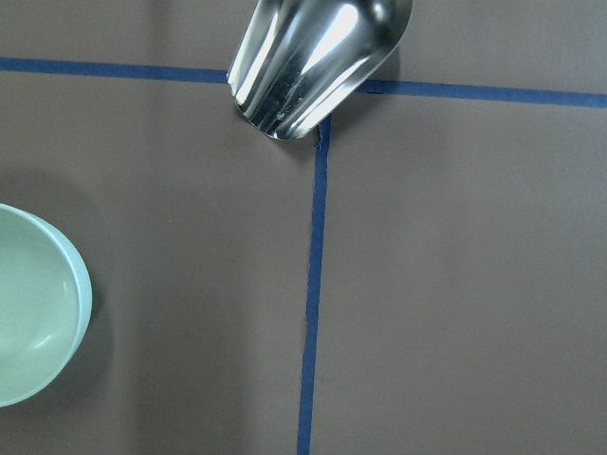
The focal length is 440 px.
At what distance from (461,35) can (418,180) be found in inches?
4.44

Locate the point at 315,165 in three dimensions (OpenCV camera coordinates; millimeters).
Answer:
(8, -46, 333)

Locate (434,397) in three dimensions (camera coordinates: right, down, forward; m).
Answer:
(0.101, 0.133, 0.340)

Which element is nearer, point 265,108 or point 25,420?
point 265,108

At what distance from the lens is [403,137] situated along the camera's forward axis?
332 mm

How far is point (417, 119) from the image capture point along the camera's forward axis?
331 millimetres

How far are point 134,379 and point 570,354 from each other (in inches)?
13.34

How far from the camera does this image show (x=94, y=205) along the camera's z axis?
33.5 cm

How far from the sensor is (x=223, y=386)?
1.116 feet

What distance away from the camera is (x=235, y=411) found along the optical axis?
34.1cm

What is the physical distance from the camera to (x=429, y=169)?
333 mm

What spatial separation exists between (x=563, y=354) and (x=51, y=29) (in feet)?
1.520

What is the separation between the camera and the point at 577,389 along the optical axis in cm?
34.0

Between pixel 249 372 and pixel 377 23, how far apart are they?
0.271 m

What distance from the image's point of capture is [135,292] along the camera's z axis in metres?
0.338

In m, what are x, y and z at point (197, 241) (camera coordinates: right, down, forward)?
(-0.082, 0.012, 0.336)

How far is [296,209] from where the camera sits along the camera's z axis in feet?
1.097

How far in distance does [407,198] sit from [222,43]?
0.598ft

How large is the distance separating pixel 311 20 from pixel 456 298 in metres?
0.230
